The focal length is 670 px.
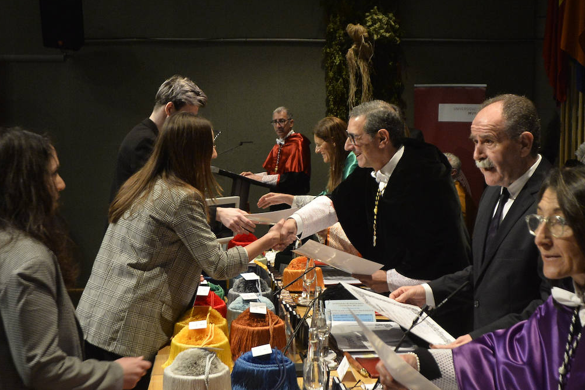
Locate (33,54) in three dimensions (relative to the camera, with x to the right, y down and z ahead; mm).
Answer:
(-2958, -1602, 7730)

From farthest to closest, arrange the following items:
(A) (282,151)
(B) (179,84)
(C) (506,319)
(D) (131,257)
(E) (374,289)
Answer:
1. (A) (282,151)
2. (B) (179,84)
3. (E) (374,289)
4. (D) (131,257)
5. (C) (506,319)

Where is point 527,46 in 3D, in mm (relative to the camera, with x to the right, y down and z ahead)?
(2885, -1815, 8163)

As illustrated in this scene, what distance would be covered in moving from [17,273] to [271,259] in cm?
300

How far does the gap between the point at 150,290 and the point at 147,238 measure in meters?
0.18

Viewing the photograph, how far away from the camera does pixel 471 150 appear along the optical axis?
7.42 m

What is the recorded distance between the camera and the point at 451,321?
276cm

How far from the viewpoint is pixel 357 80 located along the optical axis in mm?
7566

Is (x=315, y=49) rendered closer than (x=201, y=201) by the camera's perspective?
No

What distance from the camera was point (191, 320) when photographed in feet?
7.50

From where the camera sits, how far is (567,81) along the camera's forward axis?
6.72 m

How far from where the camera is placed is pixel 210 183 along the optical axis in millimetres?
2455

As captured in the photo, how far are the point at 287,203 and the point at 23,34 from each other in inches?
192

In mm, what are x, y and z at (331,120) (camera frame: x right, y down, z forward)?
(291, -545, 4925)

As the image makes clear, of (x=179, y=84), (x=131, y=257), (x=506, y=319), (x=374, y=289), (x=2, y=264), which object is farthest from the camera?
(x=179, y=84)

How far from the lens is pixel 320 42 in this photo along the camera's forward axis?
792 cm

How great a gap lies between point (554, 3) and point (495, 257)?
17.8 ft

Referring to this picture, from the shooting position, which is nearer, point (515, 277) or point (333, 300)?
point (515, 277)

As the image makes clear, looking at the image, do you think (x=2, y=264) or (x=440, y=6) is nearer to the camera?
(x=2, y=264)

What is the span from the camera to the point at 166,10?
7823 millimetres

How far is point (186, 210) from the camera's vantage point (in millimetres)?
2292

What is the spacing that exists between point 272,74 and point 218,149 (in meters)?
1.11

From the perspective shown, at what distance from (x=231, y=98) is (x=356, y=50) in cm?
158
